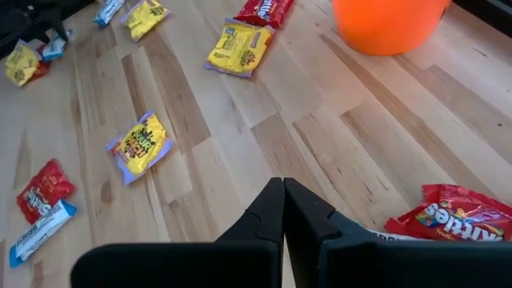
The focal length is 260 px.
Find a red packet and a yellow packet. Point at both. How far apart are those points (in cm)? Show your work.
Red packet: at (264, 12), depth ≈ 35.9 cm
Yellow packet: at (235, 56), depth ≈ 34.7 cm
Offset across the image ≈ 7.6 cm
Depth offset = 35.9 − 34.7 = 1.2 cm
Distance = √(offset across the image² + depth offset²) = √(7.6² + 1.2²) = 7.7 cm
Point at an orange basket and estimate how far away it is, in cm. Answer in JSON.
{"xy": [385, 26], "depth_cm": 24.9}
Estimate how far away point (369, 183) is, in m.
0.242
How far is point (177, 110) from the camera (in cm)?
34.7
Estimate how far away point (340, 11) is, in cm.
27.4
